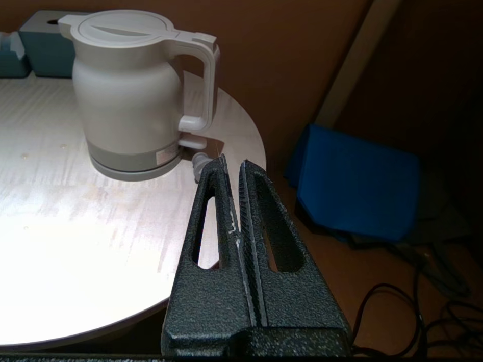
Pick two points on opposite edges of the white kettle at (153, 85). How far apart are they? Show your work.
Real span ≈ 16.8 cm
Edges: (78, 104), (216, 71)
Span in the image = sqrt((216 - 78)^2 + (104 - 71)^2) = 142 px
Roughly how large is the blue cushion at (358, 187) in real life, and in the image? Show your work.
Real span ≈ 30.9 cm
Edges: (288, 166), (416, 204)
Span in the image = sqrt((416 - 288)^2 + (204 - 166)^2) = 134 px
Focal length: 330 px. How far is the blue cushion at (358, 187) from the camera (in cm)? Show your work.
Depth = focal length * real span / span in the image = 330 * 30.9 / 134 = 76.1 cm
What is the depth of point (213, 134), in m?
0.523
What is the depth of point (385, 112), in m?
0.815
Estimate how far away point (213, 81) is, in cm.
37.4
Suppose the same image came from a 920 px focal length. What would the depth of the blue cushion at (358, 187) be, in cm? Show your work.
Depth = focal length * real span / span in the image = 920 * 30.9 / 134 = 212.1 cm
